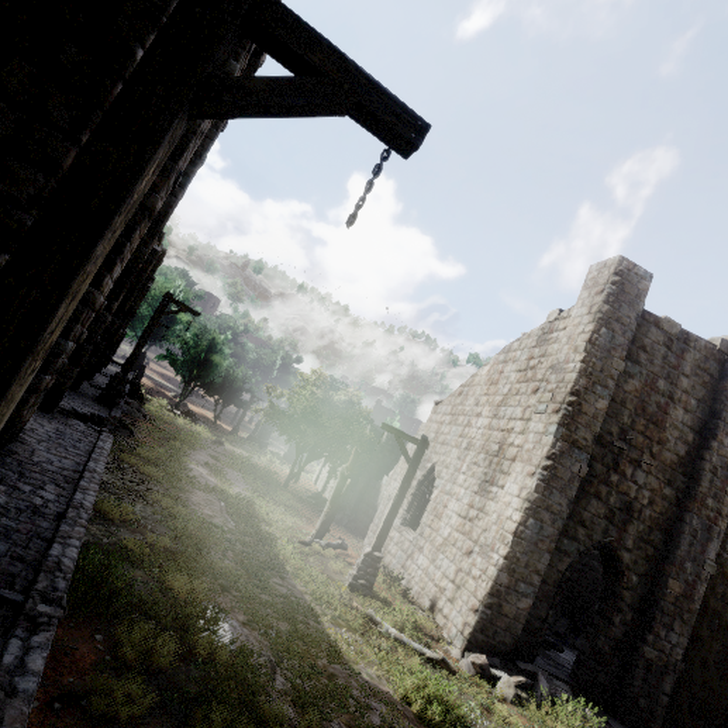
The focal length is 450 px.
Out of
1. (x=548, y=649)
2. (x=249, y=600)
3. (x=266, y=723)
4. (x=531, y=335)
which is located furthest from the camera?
(x=531, y=335)

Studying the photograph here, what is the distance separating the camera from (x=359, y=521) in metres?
25.0

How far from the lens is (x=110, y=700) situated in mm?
4469

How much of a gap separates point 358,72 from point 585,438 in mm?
12881

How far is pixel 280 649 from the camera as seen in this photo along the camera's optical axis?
726 centimetres

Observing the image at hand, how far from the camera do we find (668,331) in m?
14.6

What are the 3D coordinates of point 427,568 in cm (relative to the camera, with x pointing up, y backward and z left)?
(-734, -1630, -224)

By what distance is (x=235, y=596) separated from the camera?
847 cm

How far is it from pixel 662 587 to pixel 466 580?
565cm

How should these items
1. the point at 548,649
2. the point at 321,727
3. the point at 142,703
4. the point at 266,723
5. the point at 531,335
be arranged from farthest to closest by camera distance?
the point at 531,335, the point at 548,649, the point at 321,727, the point at 266,723, the point at 142,703

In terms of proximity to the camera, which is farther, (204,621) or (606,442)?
(606,442)

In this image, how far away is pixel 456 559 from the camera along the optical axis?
1485 cm

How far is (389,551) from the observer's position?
19.8 metres

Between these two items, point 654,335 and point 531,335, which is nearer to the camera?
point 654,335

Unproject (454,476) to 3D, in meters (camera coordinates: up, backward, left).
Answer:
(-4.44, -17.85, -3.50)

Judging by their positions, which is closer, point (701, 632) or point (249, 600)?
point (249, 600)

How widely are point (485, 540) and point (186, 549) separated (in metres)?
8.42

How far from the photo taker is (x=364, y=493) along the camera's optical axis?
26.4 metres

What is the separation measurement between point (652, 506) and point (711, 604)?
3468mm

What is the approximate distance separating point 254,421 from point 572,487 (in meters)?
68.3

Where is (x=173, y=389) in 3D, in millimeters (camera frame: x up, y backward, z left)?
(-3674, -63114, 27116)

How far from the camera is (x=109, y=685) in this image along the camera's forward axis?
4.86 m

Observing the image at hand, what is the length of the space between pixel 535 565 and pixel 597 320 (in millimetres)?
7241
